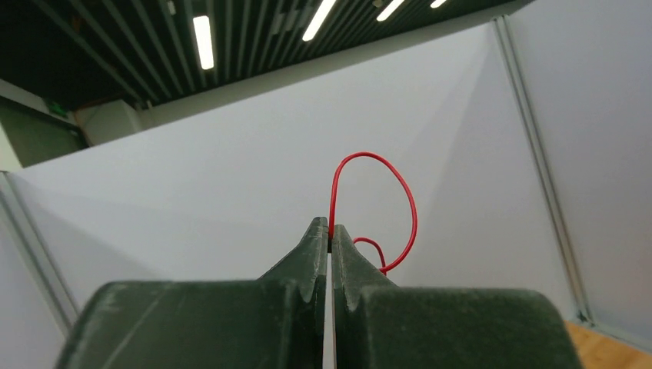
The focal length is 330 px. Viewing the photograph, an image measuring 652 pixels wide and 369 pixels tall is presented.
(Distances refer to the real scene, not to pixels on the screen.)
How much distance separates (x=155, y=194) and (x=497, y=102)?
905 mm

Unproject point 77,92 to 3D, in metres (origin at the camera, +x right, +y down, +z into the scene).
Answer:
(-2.455, -0.919, 3.161)

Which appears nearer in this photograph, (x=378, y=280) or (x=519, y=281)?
(x=378, y=280)

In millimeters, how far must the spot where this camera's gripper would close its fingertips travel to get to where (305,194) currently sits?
625

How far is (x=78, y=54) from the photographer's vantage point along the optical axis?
2.614 m

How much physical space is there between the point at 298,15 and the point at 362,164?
2.910 m

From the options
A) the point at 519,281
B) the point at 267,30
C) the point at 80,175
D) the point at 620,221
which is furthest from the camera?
the point at 267,30

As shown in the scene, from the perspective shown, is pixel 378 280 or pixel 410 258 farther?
pixel 410 258

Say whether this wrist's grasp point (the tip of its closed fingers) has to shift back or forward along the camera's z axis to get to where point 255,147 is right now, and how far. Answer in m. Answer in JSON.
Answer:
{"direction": "forward", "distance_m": 0.586}

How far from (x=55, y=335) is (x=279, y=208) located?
1.559 ft

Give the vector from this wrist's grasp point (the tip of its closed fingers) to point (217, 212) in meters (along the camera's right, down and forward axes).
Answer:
(-0.243, 0.034, 0.561)

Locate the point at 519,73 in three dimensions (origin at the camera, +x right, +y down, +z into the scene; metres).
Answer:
(0.532, -0.325, 0.933)

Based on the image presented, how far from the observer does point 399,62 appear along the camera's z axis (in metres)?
0.842

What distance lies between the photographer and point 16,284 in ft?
1.921

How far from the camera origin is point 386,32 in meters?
4.263

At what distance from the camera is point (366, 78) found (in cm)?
81.5

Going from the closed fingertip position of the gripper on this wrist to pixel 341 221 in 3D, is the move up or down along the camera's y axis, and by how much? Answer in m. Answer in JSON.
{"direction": "down", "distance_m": 0.061}

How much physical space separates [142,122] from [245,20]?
81.53 inches

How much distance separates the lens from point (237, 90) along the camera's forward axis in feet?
14.280

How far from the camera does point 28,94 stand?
9.280ft

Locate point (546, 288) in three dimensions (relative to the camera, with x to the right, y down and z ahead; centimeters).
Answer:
(65.8, 30.9, 100.9)

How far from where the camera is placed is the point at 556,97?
876 millimetres

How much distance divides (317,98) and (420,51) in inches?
12.31

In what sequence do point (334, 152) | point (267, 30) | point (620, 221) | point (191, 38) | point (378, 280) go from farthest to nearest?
1. point (267, 30)
2. point (191, 38)
3. point (620, 221)
4. point (334, 152)
5. point (378, 280)

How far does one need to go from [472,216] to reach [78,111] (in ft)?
13.682

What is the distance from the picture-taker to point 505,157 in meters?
0.950

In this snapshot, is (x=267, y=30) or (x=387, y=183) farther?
(x=267, y=30)
